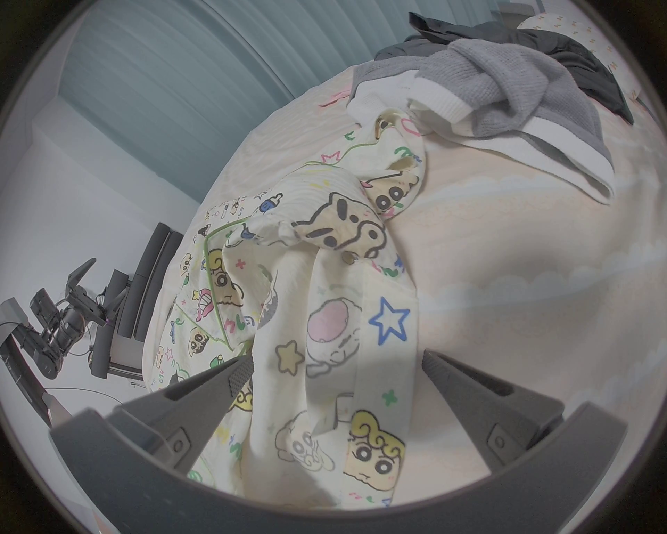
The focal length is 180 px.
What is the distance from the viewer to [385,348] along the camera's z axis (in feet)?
0.310

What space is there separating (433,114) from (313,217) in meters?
0.132

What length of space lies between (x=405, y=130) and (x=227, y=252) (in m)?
0.174

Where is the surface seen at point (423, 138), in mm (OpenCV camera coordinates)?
(93, -131, 148)

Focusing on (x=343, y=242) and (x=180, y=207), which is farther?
(x=180, y=207)

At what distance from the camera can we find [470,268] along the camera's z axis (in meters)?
0.088

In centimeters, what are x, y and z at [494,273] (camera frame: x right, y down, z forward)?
(9.1, 0.4, 8.0)

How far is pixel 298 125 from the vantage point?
0.394 metres

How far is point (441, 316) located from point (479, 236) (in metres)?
0.055

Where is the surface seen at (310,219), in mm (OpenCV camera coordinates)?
(-12, -24, 90)

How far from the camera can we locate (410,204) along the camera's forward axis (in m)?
0.127

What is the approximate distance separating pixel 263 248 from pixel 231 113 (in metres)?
1.606

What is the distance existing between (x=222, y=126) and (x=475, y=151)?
1.726 meters

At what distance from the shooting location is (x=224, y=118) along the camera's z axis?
100.8 cm

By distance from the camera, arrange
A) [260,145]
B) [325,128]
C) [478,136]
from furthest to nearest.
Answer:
[260,145] > [325,128] > [478,136]

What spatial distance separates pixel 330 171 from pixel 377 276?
7.4 centimetres

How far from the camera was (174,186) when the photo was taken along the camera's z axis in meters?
1.531

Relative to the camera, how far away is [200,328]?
0.667 feet

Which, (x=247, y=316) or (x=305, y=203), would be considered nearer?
(x=305, y=203)

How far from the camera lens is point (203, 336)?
0.647 feet

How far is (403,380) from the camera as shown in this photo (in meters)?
0.083

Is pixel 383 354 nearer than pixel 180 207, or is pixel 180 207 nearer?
pixel 383 354

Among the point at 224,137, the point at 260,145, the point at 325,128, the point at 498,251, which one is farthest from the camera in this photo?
the point at 224,137
